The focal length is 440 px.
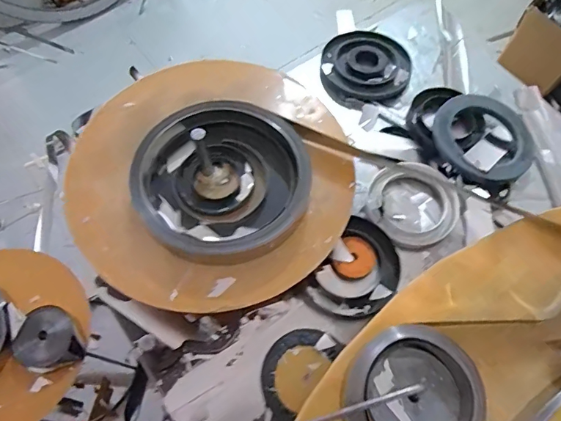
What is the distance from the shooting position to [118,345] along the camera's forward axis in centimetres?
127.2

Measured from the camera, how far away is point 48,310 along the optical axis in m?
0.870

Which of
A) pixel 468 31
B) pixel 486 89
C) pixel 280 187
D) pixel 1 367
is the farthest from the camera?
pixel 468 31

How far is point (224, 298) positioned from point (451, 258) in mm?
289

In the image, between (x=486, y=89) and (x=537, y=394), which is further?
(x=486, y=89)

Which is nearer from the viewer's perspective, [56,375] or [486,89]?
[486,89]

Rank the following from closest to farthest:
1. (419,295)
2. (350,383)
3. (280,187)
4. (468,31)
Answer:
(350,383), (419,295), (280,187), (468,31)

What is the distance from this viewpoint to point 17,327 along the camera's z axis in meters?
0.848

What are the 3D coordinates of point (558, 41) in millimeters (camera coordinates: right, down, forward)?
(962, -585, 1517)

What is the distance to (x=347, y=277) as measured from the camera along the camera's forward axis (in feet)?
1.981

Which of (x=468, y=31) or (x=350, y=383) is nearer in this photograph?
(x=350, y=383)

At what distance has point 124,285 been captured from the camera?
21.27 inches

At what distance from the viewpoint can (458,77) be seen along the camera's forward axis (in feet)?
2.531

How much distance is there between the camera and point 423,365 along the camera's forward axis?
490mm

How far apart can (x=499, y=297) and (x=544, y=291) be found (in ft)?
0.189

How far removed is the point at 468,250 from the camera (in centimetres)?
55.4

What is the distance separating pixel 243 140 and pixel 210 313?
0.238m

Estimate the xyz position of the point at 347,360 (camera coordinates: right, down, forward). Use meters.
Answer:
(0.076, 0.170, 0.498)

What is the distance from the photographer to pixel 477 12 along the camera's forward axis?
182.5 cm

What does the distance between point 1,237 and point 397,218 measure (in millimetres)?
1389

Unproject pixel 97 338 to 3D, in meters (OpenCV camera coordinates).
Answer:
(-0.523, 0.367, 1.257)

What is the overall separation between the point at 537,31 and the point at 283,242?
1.517 m

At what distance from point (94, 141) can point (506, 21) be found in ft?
5.897
